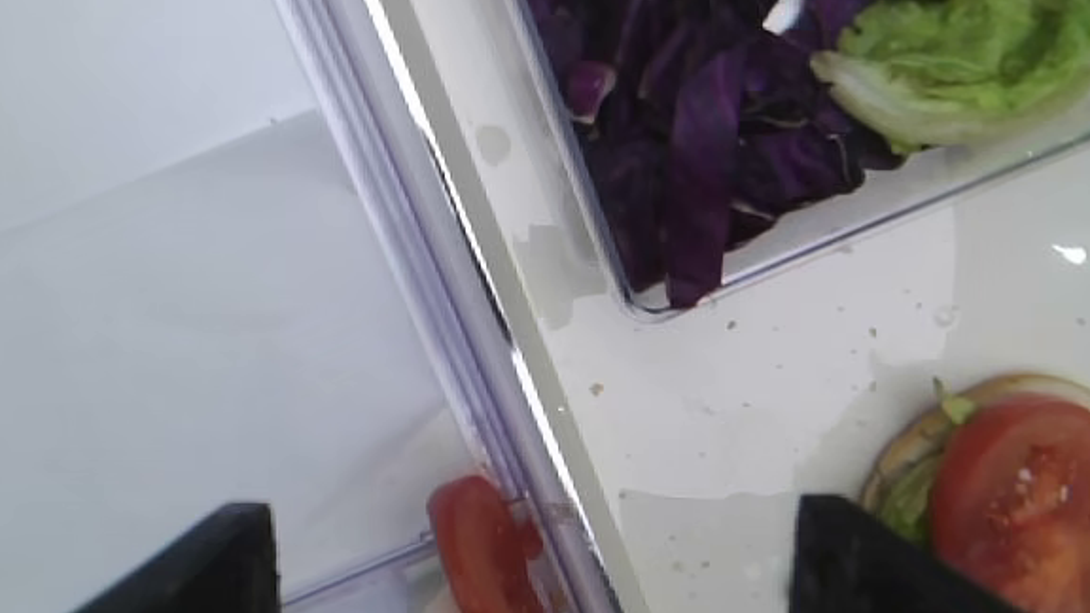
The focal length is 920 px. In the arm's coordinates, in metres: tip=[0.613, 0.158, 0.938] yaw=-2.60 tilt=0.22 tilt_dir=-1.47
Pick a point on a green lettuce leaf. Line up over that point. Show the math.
Green lettuce leaf: pixel (964, 70)
Spot straight below the gripper: (478, 352)
Error right in the image: about 0.131 m
Error up in the image: about 0.078 m
Image right, in the arm's axes = (cos(yaw), sin(yaw)) = (cos(-2.60), sin(-2.60)) = (-0.857, -0.516)
Image up, in the arm's axes = (-sin(yaw), cos(yaw)) = (0.516, -0.857)
Move = error right * image right + error up * image up = 0.131 * (-0.857, -0.516) + 0.078 * (0.516, -0.857) = (-0.072, -0.134) m
Target = tip + move = (0.613, 0.158) + (-0.072, -0.134) = (0.541, 0.024) m
Length of the move = sqrt((-0.072)^2 + (-0.134)^2) = 0.152 m
Lined up before the move (within 0.02 m)? 0.152 >= 0.02, so no
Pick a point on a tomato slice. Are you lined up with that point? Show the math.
Tomato slice: pixel (483, 545)
Spot straight below the gripper: (478, 352)
Error right in the image: about -0.002 m
Error up in the image: about -0.038 m
Image right, in the arm's axes = (cos(yaw), sin(yaw)) = (cos(-2.60), sin(-2.60)) = (-0.857, -0.516)
Image up, in the arm's axes = (-sin(yaw), cos(yaw)) = (0.516, -0.857)
Move = error right * image right + error up * image up = -0.002 * (-0.857, -0.516) + (-0.038) * (0.516, -0.857) = (-0.018, 0.034) m
Target = tip + move = (0.613, 0.158) + (-0.018, 0.034) = (0.595, 0.192) m
Length of the move = sqrt((-0.018)^2 + 0.034^2) = 0.038 m
Lined up (within 0.02 m)? 0.038 >= 0.02, so no
